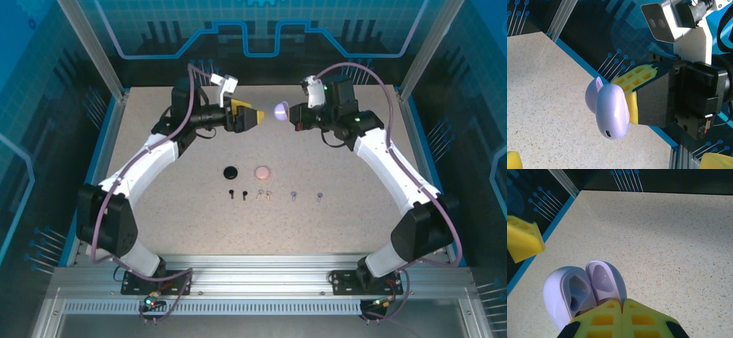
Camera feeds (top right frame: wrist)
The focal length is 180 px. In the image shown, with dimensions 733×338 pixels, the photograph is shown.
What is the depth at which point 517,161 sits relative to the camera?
84 mm

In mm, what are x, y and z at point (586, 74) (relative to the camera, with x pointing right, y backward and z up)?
(-133, -716, 40)

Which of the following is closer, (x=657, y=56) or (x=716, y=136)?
(x=657, y=56)

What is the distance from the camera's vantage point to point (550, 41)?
72.1 centimetres

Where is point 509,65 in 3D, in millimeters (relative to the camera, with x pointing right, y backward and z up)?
(-317, -507, 56)

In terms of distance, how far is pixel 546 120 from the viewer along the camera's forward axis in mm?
456

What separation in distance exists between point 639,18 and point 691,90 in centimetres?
54.9

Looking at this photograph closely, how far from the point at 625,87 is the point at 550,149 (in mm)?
317

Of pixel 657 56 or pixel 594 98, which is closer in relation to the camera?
pixel 594 98

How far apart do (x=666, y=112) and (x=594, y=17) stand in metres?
0.627

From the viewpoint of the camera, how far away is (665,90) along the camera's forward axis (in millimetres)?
174

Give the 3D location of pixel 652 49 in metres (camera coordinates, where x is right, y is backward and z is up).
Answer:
(0.121, -0.694, 0.128)

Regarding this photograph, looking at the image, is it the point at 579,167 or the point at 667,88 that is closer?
the point at 667,88

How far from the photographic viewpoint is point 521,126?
15.75 inches

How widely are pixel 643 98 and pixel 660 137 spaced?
0.609m

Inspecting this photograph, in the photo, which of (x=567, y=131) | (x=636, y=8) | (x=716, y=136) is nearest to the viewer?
(x=567, y=131)

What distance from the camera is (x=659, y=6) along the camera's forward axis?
163 mm

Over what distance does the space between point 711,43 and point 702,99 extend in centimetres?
5.3

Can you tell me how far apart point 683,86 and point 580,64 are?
622 millimetres

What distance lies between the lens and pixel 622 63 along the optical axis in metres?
0.752

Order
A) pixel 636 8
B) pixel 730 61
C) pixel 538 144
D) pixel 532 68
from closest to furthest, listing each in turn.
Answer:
pixel 730 61 < pixel 538 144 < pixel 532 68 < pixel 636 8

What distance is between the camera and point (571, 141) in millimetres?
459

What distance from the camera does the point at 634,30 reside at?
2.272ft
